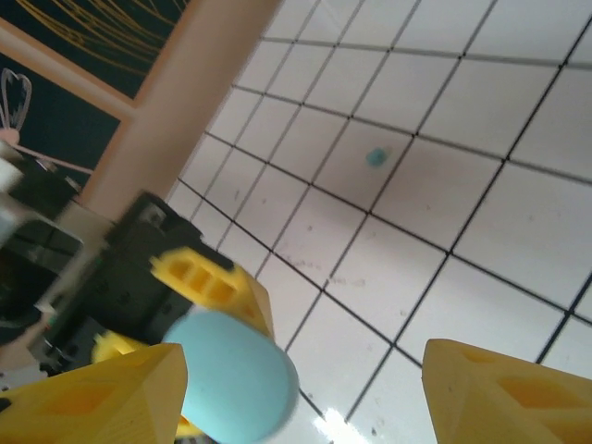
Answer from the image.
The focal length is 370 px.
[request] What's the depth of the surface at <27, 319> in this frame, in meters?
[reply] 0.142 m, roughly.
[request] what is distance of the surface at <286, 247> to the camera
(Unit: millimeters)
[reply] About 463 mm.
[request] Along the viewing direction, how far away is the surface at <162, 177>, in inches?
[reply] 28.9 in from the camera.
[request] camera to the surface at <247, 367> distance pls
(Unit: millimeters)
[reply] Somewhere near 136 mm.
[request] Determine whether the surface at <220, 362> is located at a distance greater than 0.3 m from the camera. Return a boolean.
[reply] False
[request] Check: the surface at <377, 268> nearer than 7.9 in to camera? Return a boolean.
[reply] False
